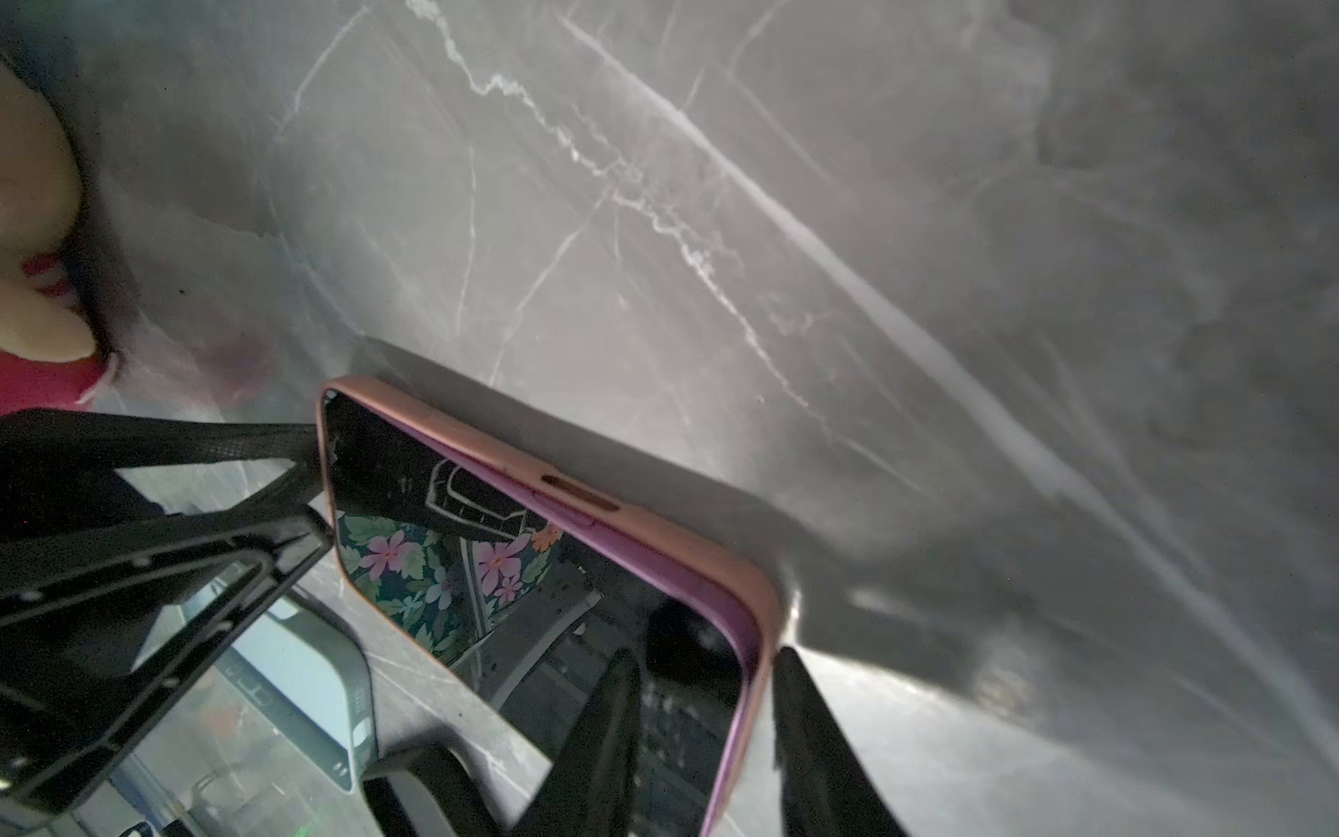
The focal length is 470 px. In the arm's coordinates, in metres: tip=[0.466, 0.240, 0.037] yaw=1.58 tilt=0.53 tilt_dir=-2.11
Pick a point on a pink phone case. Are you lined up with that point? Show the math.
Pink phone case: at (552, 493)
Where the gripper would land: (725, 620)
Gap right in the picture ≈ -0.039 m
Gap up in the picture ≈ 0.027 m
Picture right, in the arm's axes = (cos(yaw), sin(yaw)) = (cos(1.58), sin(1.58)) = (-0.009, 1.000)
Picture up, in the arm's axes = (-sin(yaw), cos(yaw)) = (-1.000, -0.009)
Move = gap right × picture right + gap up × picture up = -0.039 × (-0.009, 1.000) + 0.027 × (-1.000, -0.009) = (-0.027, -0.039) m
Goal = tip + move = (0.466, 0.240) + (-0.027, -0.039) = (0.439, 0.201) m
Distance to move = √((-0.027)² + (-0.039)²) = 0.047 m
Lined up (within 0.02 m)? 0.047 ≥ 0.02, so no
